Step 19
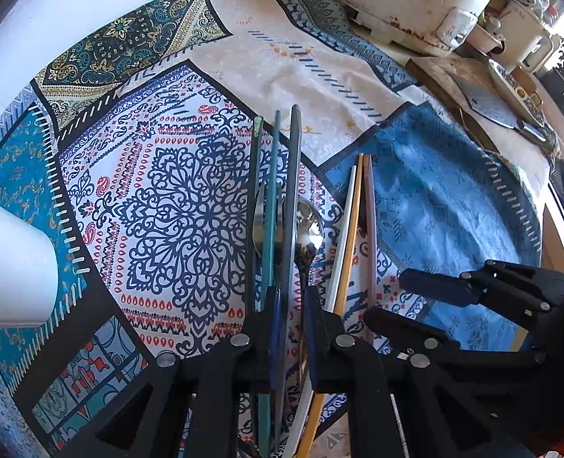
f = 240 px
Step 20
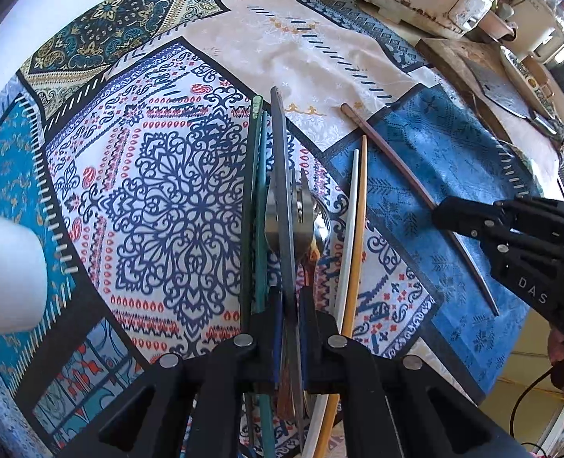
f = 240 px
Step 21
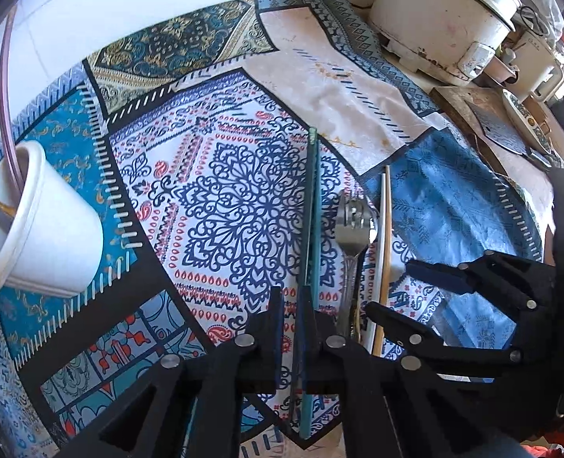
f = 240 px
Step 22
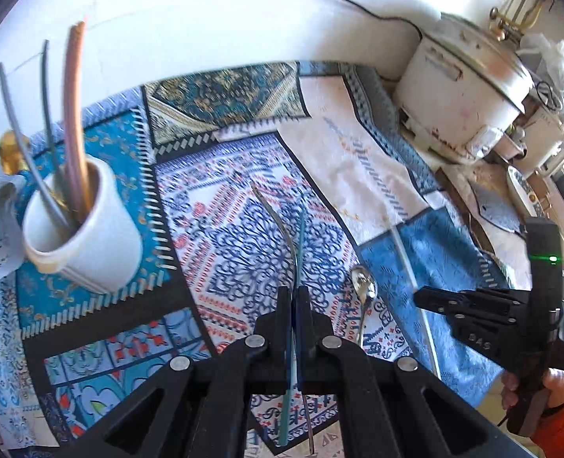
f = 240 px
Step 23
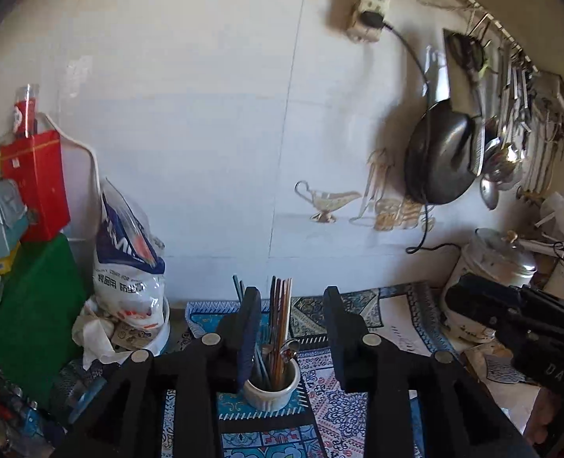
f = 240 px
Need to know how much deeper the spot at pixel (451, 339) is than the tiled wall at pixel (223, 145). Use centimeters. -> It's 12.9 cm deeper.
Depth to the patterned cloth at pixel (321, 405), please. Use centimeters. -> Depth: 35.7 cm.
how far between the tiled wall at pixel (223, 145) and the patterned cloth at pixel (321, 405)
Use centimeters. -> Roughly 49.0 cm in a straight line.
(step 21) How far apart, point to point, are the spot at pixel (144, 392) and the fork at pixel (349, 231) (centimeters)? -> That's roughly 15.1 cm.
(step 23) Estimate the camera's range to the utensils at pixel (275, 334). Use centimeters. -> The depth is 36.6 cm.
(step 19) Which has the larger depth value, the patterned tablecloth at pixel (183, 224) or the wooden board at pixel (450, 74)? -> the wooden board
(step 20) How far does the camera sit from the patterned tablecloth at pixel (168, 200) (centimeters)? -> Roughly 13.9 cm.
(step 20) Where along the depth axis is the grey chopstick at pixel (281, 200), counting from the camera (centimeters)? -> It's 12.1 cm away.
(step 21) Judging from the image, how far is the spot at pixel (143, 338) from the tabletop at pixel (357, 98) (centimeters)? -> Looks like 32.0 cm.
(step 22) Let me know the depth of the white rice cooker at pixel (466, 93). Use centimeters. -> About 26.4 cm from the camera.
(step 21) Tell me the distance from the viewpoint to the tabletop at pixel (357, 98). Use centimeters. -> Maybe 25.0 cm.
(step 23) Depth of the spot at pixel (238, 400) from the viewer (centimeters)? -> 35.2 cm.
